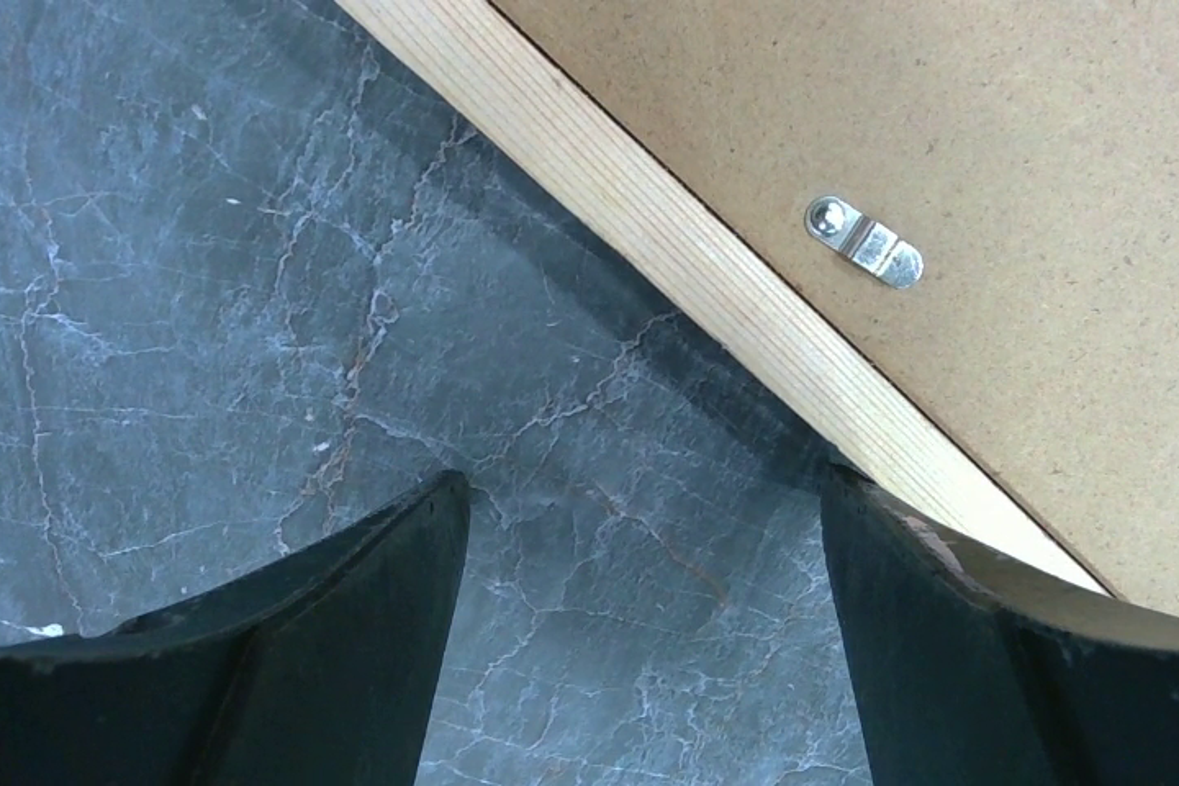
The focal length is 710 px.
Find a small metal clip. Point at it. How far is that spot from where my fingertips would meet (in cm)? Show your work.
Where the fingertips would meet: pixel (641, 483), depth ≈ 14.9 cm
Small metal clip: pixel (840, 228), depth ≈ 12.0 cm
Forward = object depth - fingertip depth = 12.0 - 14.9 = -2.9 cm
Right of the fingertips ≈ 3.4 cm
Down from the fingertips ≈ -4.7 cm
Total distance = √(forward² + right² + down²) = √((-2.9)² + 3.4² + (-4.7)²) = 6.5 cm
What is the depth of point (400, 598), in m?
0.106
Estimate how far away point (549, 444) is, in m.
0.149
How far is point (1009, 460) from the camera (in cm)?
13.8
